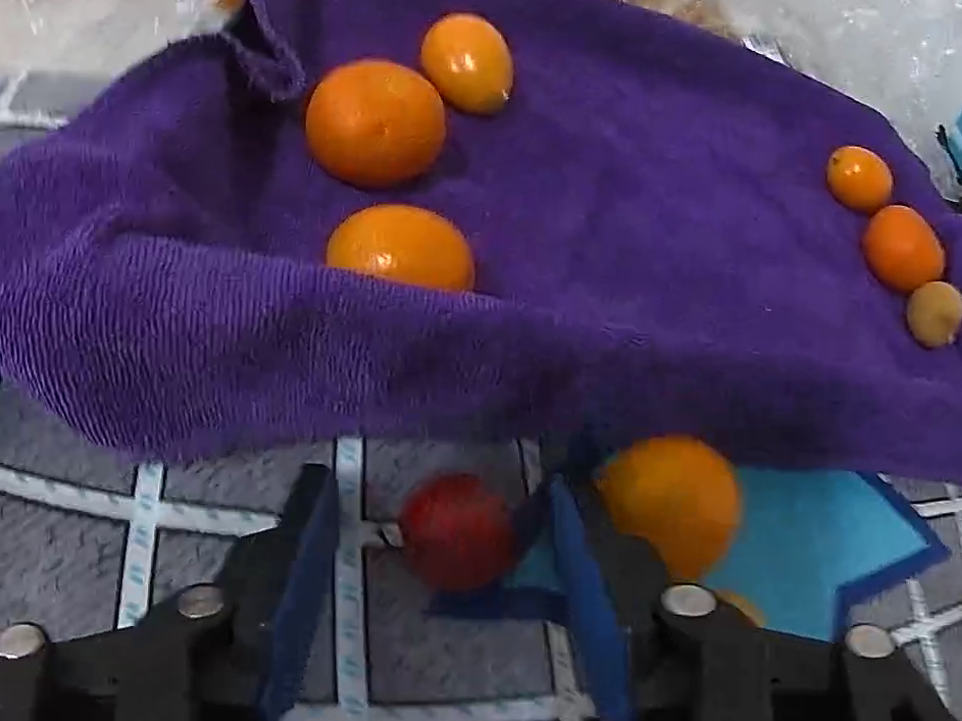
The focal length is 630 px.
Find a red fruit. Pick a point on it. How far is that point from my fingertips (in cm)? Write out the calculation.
Where the fingertips would meet: at (442, 485), depth ≈ 13.1 cm
Red fruit: at (455, 523), depth ≈ 11.1 cm
Forward = object depth - fingertip depth = 11.1 - 13.1 = -2.0 cm
Right of the fingertips ≈ 0.2 cm
Down from the fingertips ≈ 0.2 cm
Distance = √(forward² + right² + down²) = √((-2.0)² + 0.2² + 0.2²) = 2.0 cm
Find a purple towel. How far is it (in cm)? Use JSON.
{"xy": [670, 274], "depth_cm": 18.7}
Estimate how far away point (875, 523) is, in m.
0.152
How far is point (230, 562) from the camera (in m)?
0.084
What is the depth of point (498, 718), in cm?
10.2
